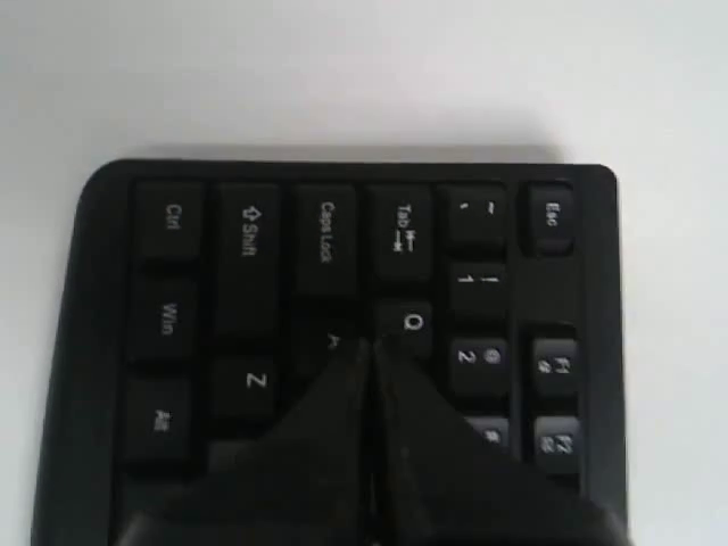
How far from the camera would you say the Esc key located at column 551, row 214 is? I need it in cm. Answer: ~14.4 cm
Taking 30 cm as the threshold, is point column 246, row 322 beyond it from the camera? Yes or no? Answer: no
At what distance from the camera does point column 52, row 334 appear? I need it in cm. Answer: ~15.0 cm
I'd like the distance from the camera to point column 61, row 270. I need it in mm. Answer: ~152 mm
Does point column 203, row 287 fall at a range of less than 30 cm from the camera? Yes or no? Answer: yes
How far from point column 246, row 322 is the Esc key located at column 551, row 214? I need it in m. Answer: ~0.081 m
